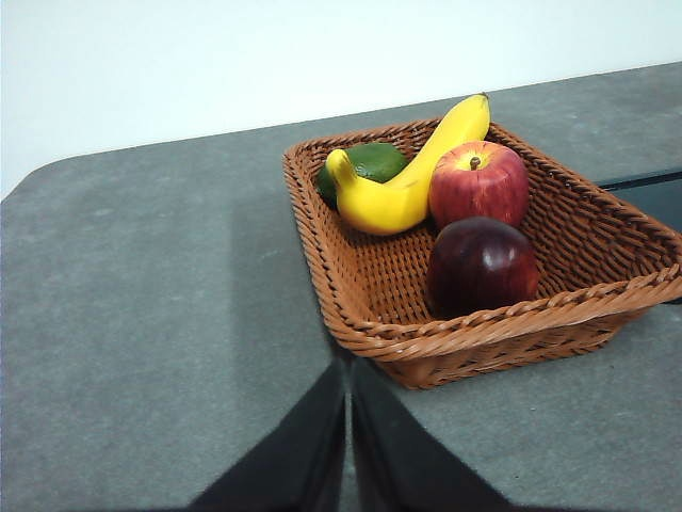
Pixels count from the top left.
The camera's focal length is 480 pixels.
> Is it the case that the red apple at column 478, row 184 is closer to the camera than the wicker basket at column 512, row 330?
No
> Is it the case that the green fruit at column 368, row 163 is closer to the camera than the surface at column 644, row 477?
No
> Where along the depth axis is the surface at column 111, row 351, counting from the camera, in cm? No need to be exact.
32
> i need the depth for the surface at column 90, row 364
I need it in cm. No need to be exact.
31
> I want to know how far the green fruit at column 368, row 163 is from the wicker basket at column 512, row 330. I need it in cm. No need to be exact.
23
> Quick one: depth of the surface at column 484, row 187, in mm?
321
